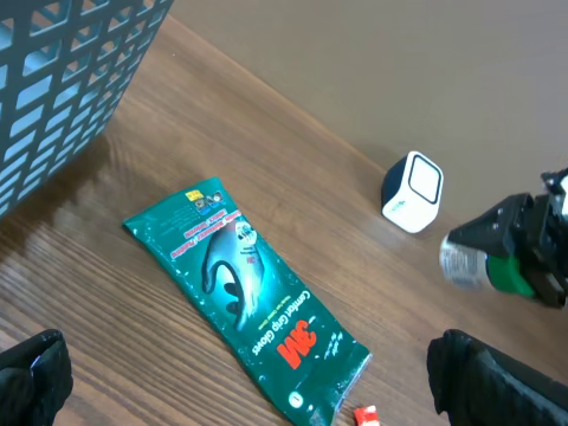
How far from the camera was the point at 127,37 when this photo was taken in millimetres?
284

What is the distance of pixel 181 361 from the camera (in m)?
0.35

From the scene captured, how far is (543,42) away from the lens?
0.62 m

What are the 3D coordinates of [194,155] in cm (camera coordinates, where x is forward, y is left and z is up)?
(51.4, 12.2, 7.8)

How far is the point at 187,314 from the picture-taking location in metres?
0.38

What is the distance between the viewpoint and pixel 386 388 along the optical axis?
0.47m

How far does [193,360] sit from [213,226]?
0.15 metres

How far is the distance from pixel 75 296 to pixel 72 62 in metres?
0.20

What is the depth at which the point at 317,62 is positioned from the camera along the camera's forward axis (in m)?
0.70

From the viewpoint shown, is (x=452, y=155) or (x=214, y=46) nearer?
(x=214, y=46)

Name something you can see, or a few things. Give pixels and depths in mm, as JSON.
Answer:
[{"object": "bottle", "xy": [477, 264], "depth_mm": 407}, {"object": "white scanner", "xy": [413, 192], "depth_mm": 680}]

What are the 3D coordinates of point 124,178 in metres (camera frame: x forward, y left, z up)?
(0.426, 0.182, 0.040)

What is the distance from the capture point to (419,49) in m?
0.66

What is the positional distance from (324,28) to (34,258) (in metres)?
0.57

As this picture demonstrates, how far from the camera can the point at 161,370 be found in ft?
1.09

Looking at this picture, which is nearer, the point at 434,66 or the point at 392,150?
the point at 434,66

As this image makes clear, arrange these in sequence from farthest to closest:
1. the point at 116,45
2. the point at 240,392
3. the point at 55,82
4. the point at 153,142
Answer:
the point at 153,142, the point at 240,392, the point at 116,45, the point at 55,82

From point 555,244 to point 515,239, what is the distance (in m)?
0.03
